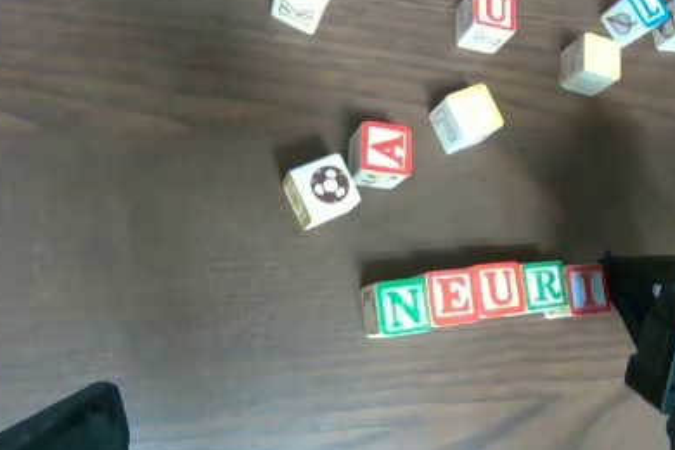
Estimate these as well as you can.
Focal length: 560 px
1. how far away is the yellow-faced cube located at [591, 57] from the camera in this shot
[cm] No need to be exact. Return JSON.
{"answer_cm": 38}
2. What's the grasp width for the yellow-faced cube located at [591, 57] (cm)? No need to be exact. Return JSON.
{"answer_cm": 4}
